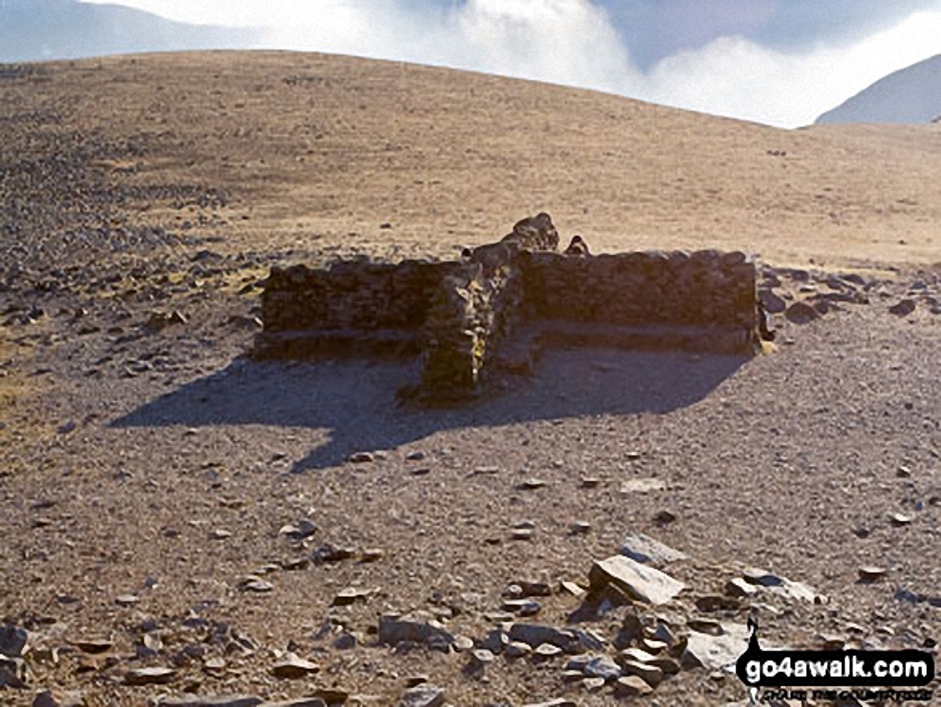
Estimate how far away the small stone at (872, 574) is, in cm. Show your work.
Opposite edges: (857, 575), (886, 575)
Physical size: about 16.7 cm
Size in the image = 886 - 857 = 29 px
Focal length: about 1000 px
Depth = focal length * physical size / size in the image = 1000 * 16.7 / 29 = 575.9 cm
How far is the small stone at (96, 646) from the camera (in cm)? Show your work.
Opposite edges: (74, 644), (113, 644)
Physical size: about 20.3 cm
Size in the image = 113 - 74 = 39 px
Depth = focal length * physical size / size in the image = 1000 * 20.3 / 39 = 520.5 cm
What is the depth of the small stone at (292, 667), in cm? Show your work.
Opposite edges: (271, 667), (319, 667)
Physical size: about 23.1 cm
Size in the image = 319 - 271 = 48 px
Depth = focal length * physical size / size in the image = 1000 * 23.1 / 48 = 481.2 cm
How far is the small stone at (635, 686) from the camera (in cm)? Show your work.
Opposite edges: (613, 687), (652, 688)
Physical size: about 17.6 cm
Size in the image = sqrt((652 - 613)^2 + (688 - 687)^2) = 39 px
Depth = focal length * physical size / size in the image = 1000 * 17.6 / 39 = 451.3 cm
